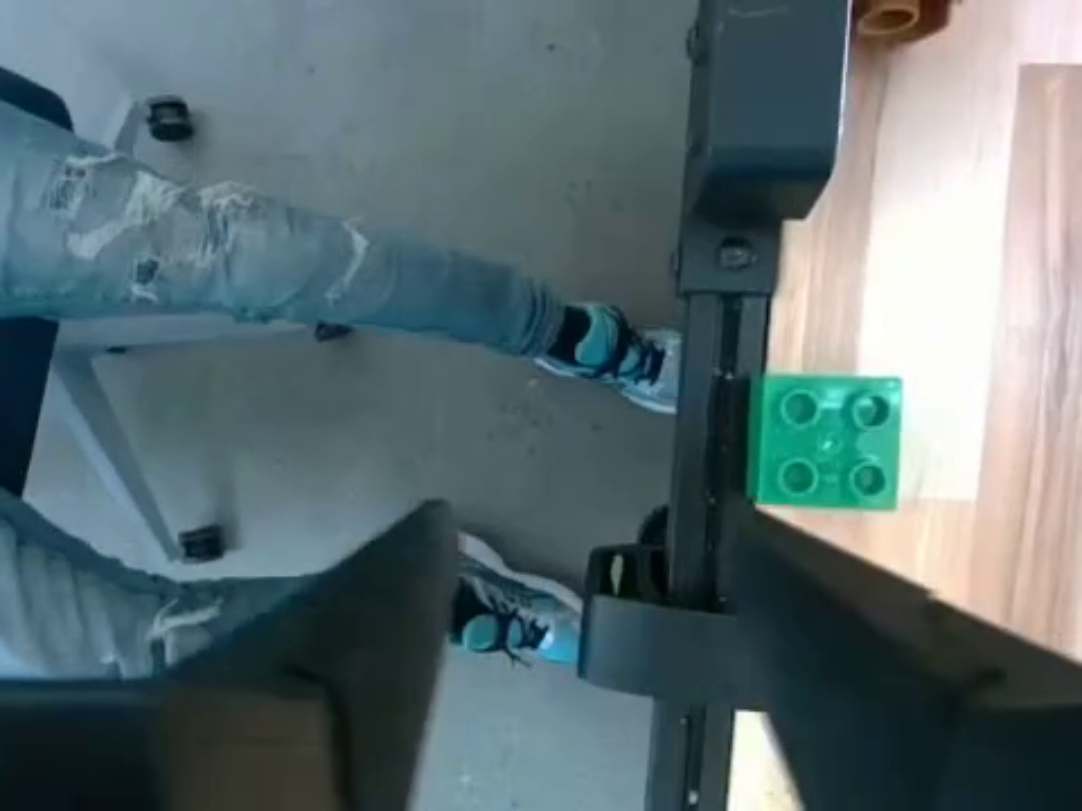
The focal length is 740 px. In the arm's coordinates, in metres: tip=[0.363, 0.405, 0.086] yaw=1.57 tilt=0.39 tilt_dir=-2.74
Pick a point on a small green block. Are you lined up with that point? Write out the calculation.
Small green block: at (823, 415)
Going straight down, the gripper lands at: (634, 420)
Offset right in the picture ≈ 0.049 m
Offset up in the picture ≈ 0.017 m
Picture right, in the arm's axes = (cos(yaw), sin(yaw)) = (cos(1.57), sin(1.57)) = (0.001, 1.000)
Picture up, in the arm's axes = (-sin(yaw), cos(yaw)) = (-1.000, 0.001)
Move = offset right * picture right + offset up * picture up = 0.049 * (0.001, 1.000) + 0.017 * (-1.000, 0.001) = (-0.017, 0.049) m
New position = tip + move = (0.363, 0.405) + (-0.017, 0.049) = (0.346, 0.454) m
Length of the move = sqrt((-0.017)^2 + 0.049^2) = 0.052 m
Lined up (within 0.02 m)? 0.052 >= 0.02, so no
